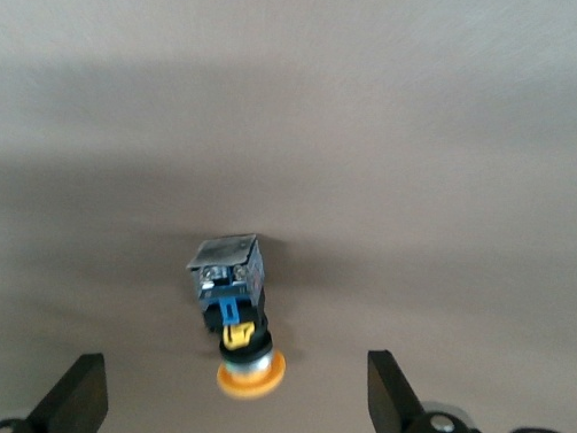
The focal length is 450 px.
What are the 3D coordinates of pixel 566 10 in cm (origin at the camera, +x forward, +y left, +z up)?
(20.2, -12.6, 9.3)

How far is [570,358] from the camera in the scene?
0.870 feet

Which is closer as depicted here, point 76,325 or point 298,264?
point 298,264

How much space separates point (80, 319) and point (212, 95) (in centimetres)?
16.9

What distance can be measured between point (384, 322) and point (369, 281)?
0.091ft

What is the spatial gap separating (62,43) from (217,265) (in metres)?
0.141

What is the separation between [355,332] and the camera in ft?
0.884

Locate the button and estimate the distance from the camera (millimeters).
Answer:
(236, 315), 218 millimeters

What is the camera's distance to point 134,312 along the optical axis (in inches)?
10.88

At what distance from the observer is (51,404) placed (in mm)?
115

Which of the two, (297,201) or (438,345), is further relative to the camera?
(438,345)

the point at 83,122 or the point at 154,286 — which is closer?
the point at 83,122

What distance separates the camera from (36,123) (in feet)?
0.776

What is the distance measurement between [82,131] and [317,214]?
138 mm

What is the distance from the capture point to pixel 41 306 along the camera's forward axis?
0.918 ft

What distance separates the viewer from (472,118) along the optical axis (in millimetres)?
222

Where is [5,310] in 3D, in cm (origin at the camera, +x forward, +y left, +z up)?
(28.3, 18.6, -6.2)

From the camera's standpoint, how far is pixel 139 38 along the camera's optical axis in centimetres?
21.8
